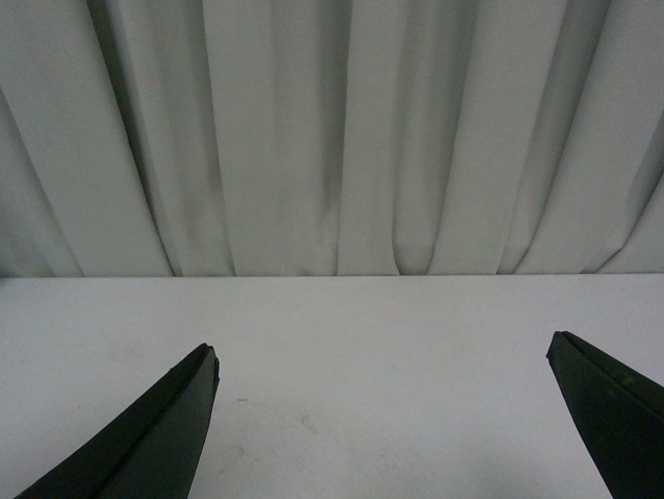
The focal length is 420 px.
Work out how far point 151,150 is from the camera's viewpoint. [inches] Round it. Answer in JSON. -> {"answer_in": 18}
If I'm looking through this camera, how far away is point 275,84, in inches? Round it. Answer in JSON. -> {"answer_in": 17}
depth check: point 200,269 beyond point 486,347? Answer in JSON. -> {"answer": true}
Can you tell how far point 639,433 is from the camera, in inches? Round it. Answer in JSON. -> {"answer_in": 3}
How far is it from point 275,84 over to point 518,481, in inches? Round it. Answer in JSON. -> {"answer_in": 17}
